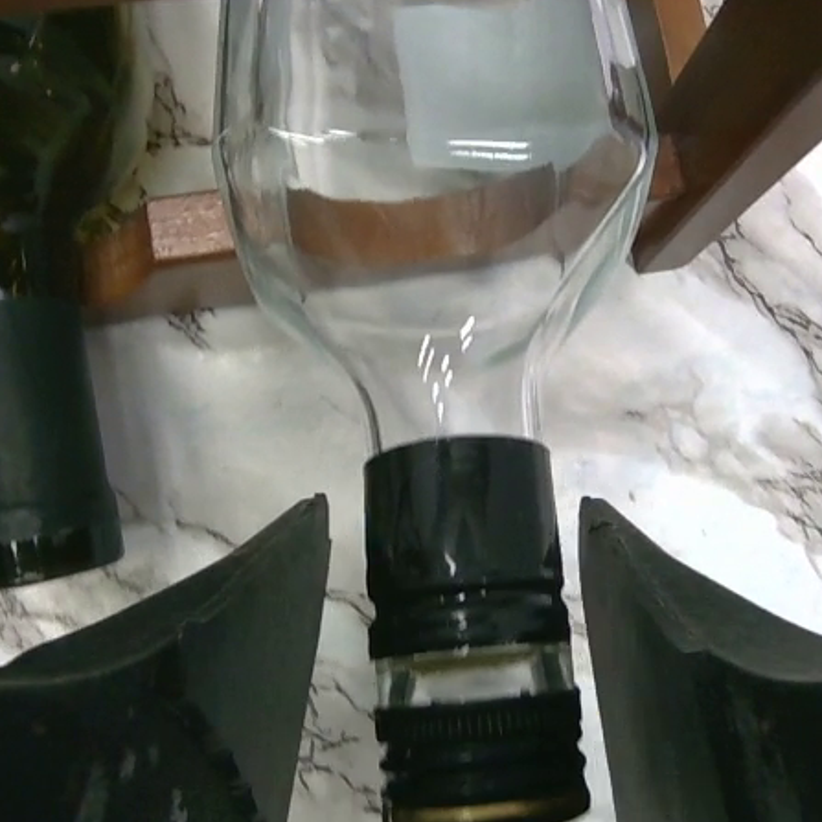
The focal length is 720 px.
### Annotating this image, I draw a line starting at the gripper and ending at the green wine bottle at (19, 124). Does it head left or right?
left

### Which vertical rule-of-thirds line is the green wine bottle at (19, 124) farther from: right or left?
right

